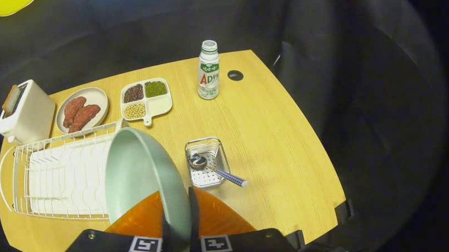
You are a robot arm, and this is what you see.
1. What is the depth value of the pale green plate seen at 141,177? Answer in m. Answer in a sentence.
Along the camera's viewing axis, the pale green plate seen at 141,177 is 0.196 metres out.
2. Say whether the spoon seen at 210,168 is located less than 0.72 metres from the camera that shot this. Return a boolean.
true
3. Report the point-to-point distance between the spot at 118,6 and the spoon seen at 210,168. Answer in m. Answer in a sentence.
The distance from the spot at 118,6 to the spoon seen at 210,168 is 0.659 metres.
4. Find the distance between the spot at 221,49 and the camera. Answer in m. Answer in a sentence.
The range from the camera to the spot at 221,49 is 0.789 metres.
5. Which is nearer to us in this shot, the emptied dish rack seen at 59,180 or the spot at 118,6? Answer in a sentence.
Between the emptied dish rack seen at 59,180 and the spot at 118,6, the one more in the foreground is the emptied dish rack seen at 59,180.
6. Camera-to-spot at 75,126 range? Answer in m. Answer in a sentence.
Measured from the camera, the spot at 75,126 is 0.414 metres away.
